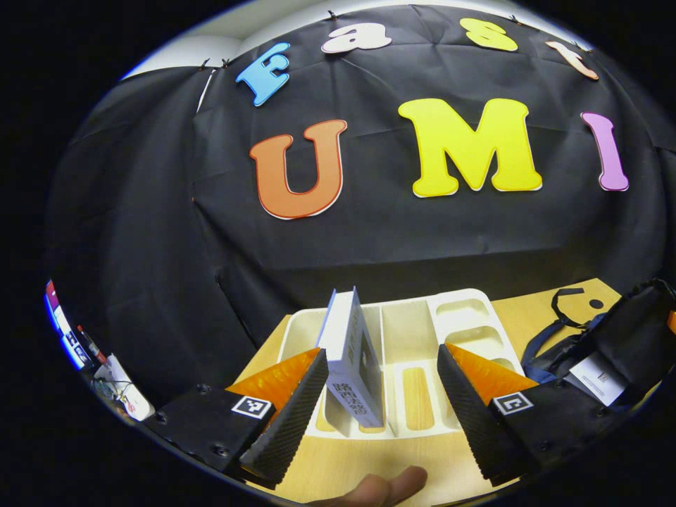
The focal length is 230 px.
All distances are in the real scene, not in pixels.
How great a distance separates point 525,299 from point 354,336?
557mm

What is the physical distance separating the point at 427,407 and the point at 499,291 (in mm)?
422

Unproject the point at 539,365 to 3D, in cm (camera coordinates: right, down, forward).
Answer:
(34.7, 23.8, 22.6)

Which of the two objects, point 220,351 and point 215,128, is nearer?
point 215,128

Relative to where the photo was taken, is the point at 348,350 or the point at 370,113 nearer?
the point at 348,350

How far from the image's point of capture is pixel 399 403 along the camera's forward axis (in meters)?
0.305

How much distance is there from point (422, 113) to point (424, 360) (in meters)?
0.654

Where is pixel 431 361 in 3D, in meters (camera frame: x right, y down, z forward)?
(0.180, 0.254, 0.376)

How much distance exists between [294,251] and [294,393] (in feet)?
1.891

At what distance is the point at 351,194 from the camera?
560 millimetres

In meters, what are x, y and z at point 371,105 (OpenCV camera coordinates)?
(0.064, -0.447, 0.465)

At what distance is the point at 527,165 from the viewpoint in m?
0.360

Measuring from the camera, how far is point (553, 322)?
1.085 ft

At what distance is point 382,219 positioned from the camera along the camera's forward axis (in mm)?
552

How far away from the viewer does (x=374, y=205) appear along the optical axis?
1.806 ft

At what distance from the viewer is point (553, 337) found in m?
0.285

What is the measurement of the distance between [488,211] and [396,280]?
320 mm

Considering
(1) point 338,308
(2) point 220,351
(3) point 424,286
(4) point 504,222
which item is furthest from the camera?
(2) point 220,351

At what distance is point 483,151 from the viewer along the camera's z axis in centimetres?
40.1

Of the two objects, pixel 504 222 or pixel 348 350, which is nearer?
pixel 348 350

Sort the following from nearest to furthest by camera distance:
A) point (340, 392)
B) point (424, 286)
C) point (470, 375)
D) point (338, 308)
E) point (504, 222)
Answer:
point (470, 375) < point (340, 392) < point (338, 308) < point (504, 222) < point (424, 286)

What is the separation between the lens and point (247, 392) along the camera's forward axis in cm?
8.0

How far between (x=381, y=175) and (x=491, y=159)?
285mm
